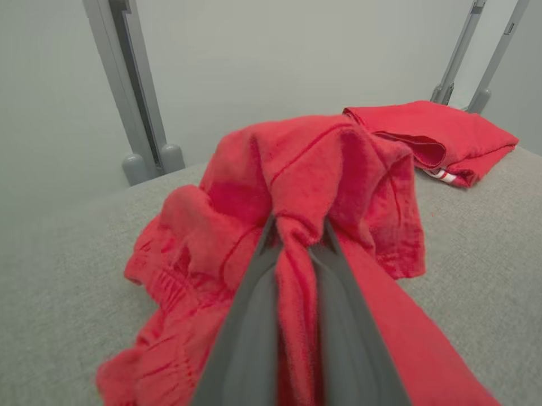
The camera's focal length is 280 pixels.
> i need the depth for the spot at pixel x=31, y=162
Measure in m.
Approximately 0.457 metres.
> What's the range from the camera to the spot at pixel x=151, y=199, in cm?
Depth: 25.0 centimetres.
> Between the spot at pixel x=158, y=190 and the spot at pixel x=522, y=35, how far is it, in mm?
About 1073 millimetres, straight-line.
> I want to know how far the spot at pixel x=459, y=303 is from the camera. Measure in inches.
6.7 inches or so.
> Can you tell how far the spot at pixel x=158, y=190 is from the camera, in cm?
Approximately 25.9 centimetres.
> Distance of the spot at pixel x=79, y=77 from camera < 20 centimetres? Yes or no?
no
